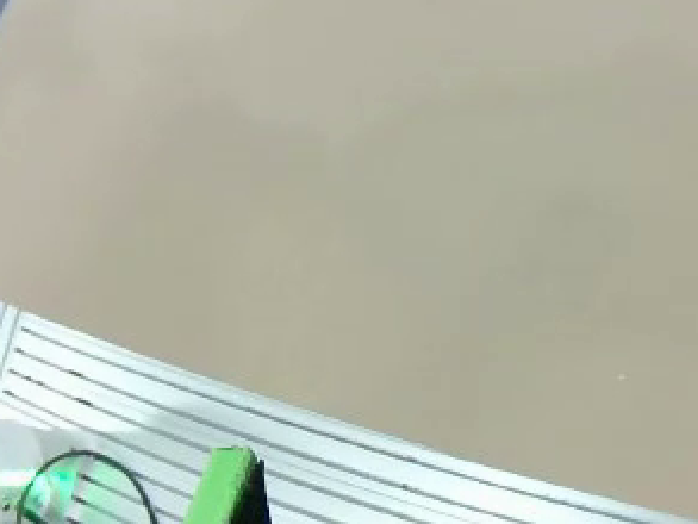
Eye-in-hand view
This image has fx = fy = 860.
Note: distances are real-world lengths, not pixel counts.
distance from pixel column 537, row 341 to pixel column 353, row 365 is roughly 17.3 cm
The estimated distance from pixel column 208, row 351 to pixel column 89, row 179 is 27.5 cm.
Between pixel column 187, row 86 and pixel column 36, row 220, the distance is 24.4 cm.
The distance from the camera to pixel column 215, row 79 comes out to 96.0 cm.
